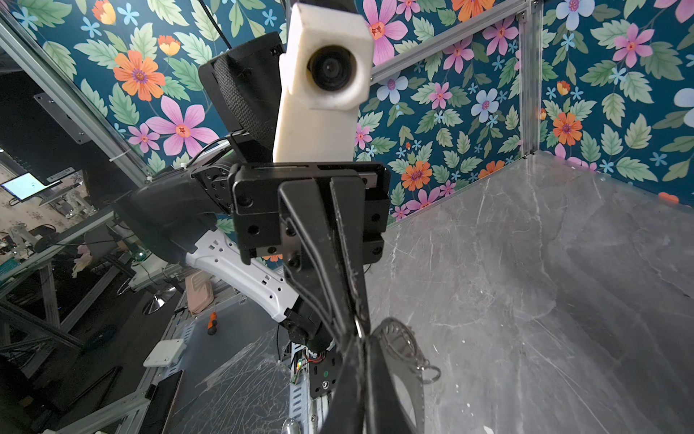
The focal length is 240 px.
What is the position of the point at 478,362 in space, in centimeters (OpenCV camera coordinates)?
(19.1, 24.1, 41.1)

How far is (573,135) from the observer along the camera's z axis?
655 mm

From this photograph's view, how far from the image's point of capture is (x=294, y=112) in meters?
0.131

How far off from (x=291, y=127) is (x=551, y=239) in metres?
0.595

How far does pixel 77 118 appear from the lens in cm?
49.6

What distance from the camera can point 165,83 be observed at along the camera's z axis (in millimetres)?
528

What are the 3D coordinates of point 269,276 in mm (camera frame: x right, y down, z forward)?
(-172, 114, 443)

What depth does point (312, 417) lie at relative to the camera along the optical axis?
0.194 ft

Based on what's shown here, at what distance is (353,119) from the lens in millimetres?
141

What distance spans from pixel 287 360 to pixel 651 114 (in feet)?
2.916

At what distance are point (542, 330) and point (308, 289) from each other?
1.509 feet

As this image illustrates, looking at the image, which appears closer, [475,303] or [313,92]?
[313,92]

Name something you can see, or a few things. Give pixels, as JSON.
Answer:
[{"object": "hoop", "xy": [398, 333]}]

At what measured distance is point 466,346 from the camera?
0.435 meters

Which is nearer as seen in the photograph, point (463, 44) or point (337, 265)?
point (337, 265)

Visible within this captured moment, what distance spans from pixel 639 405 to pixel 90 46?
1.048 meters

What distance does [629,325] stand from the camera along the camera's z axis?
372mm

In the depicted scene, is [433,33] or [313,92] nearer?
[313,92]
